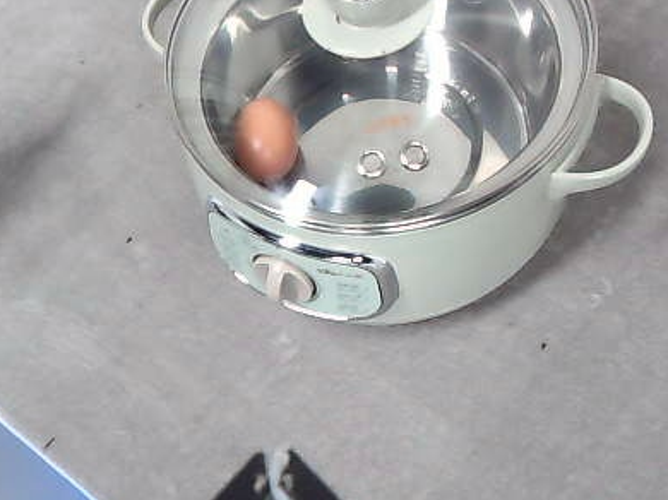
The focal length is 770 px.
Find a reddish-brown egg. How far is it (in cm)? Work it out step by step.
Pixel: (266, 139)
Edges: (235, 140), (297, 140)
Span in the image = 297 - 235 = 62 px
True span ≈ 3.9 cm
Depth = focal length · true span / span in the image = 770 · 3.9 / 62 = 48.4 cm
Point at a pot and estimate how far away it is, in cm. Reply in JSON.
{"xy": [399, 257], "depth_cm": 40.7}
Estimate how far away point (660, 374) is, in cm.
47.4
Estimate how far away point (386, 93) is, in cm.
54.6
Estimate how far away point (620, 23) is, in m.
0.582
